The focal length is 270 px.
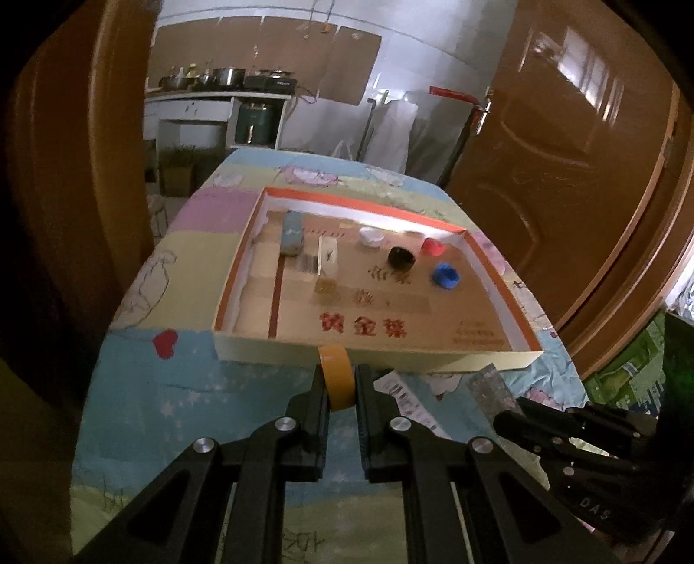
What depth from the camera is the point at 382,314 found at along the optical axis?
23.9cm

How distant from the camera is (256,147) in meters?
1.44

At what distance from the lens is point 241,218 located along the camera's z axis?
0.29 meters

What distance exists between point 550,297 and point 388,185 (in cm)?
51.0

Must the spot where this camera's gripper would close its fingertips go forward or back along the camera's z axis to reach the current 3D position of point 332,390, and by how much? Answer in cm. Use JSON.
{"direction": "back", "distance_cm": 2.9}

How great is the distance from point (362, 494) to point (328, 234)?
0.878ft

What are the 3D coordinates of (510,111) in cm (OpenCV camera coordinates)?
(61.8, -71.5, 64.8)

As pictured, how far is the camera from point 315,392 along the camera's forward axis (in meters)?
0.10

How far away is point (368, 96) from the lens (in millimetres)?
1594

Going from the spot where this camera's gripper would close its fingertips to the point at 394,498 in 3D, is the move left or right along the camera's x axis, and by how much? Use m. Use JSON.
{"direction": "right", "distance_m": 0.032}

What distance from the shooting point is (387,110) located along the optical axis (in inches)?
46.40

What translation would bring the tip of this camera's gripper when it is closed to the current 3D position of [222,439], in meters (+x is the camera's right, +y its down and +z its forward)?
(-0.072, 0.046, 0.002)

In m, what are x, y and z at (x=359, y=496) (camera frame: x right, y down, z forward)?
(0.009, 0.116, 0.129)

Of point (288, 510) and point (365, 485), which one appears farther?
point (365, 485)

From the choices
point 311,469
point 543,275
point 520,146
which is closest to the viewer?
point 311,469

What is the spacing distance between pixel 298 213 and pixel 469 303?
228 millimetres

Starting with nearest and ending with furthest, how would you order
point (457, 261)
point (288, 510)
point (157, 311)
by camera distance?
1. point (288, 510)
2. point (157, 311)
3. point (457, 261)

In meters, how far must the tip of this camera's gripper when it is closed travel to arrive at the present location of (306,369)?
0.06

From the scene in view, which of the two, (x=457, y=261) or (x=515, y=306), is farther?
(x=457, y=261)

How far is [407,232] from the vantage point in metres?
0.36

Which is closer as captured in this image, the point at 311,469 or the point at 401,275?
the point at 311,469

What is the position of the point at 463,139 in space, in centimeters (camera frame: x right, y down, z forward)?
(56.6, -78.4, 100.1)

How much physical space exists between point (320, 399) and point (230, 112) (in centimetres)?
172.1

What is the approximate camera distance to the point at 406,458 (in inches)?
2.77

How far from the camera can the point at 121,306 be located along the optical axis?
0.17 m

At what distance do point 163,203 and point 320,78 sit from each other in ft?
4.76

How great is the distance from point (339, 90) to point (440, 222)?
1.90 meters
